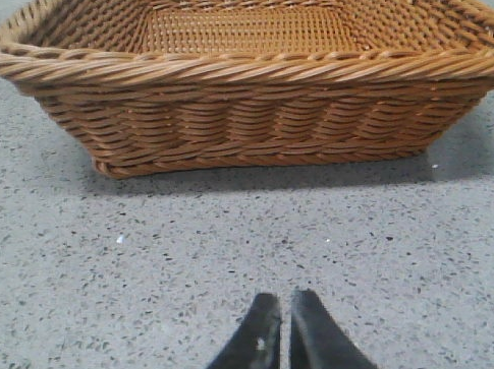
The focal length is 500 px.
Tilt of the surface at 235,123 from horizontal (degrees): 62 degrees
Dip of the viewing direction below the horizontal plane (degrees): 33 degrees
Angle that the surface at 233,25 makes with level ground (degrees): 1 degree
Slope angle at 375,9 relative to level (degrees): 65 degrees
